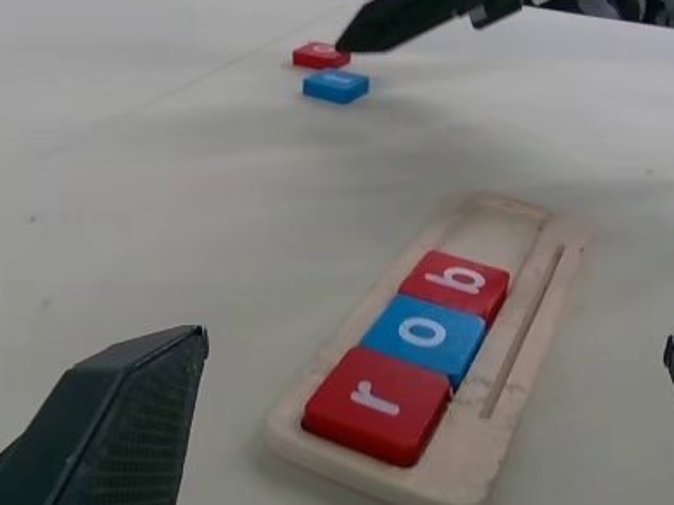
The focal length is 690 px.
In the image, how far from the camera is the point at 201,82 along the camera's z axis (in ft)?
1.458

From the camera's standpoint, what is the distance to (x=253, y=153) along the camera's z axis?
0.353 metres

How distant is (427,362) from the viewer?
194 millimetres

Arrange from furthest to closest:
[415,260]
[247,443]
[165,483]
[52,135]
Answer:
[52,135]
[415,260]
[247,443]
[165,483]

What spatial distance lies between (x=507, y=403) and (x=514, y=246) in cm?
9.7

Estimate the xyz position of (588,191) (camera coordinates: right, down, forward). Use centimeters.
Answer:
(12.4, -3.0, 33.0)

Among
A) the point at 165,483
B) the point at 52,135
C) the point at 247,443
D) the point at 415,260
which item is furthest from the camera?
the point at 52,135

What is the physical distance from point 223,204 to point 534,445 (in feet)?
0.571

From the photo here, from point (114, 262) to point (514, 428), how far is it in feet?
0.515

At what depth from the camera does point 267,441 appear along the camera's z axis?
17.9cm

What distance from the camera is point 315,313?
23.5 centimetres

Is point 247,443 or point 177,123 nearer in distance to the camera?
point 247,443

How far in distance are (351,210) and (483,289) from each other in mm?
91

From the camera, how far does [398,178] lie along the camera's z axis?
32.9cm

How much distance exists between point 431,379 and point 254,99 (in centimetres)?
27.6

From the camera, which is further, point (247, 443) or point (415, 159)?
point (415, 159)

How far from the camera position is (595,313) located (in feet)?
0.794

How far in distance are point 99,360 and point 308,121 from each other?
0.318 m

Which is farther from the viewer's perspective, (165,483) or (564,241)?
(564,241)

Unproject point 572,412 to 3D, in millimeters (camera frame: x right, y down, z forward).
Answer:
(71, 48, 196)

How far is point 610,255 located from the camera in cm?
28.0

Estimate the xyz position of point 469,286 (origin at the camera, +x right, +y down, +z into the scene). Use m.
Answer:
(0.045, 0.012, 0.228)

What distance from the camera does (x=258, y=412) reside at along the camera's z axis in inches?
7.61
